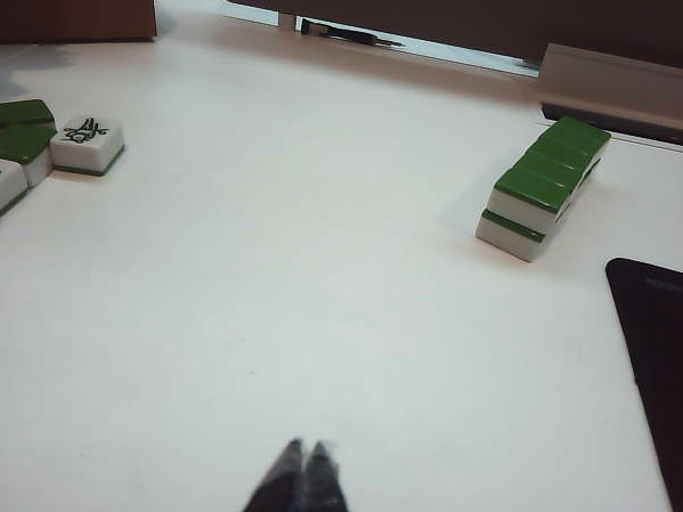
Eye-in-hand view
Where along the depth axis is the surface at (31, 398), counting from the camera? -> 225 millimetres.
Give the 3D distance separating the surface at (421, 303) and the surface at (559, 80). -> 453 millimetres.
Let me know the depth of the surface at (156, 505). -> 198 millimetres.
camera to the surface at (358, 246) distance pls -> 339 millimetres.
